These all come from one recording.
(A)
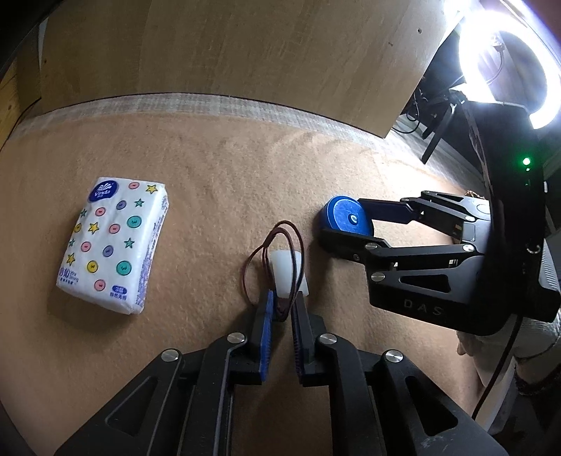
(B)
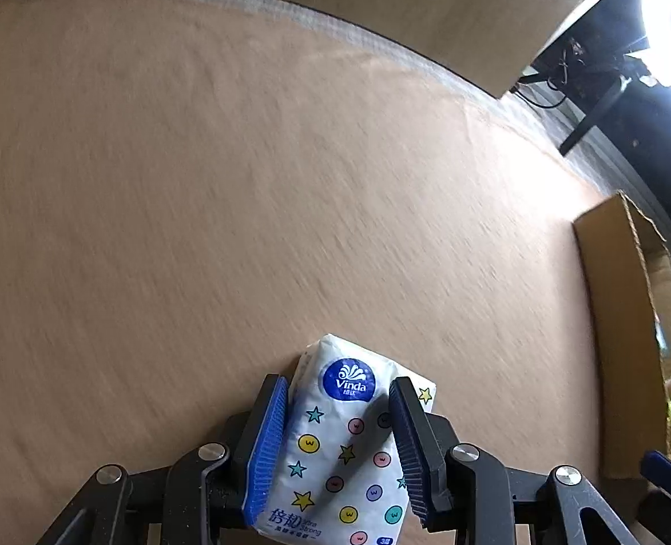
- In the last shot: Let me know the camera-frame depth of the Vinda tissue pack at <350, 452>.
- I'd estimate 10.7 cm.
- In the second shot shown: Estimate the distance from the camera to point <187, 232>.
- 15.6 cm, roughly.
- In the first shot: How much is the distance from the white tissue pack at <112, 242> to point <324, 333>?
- Best guess: 10.9 cm.
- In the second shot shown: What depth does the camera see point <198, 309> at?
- It's 14.5 cm away.
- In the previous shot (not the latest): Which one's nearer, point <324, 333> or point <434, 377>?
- Pretty sure it's point <324, 333>.
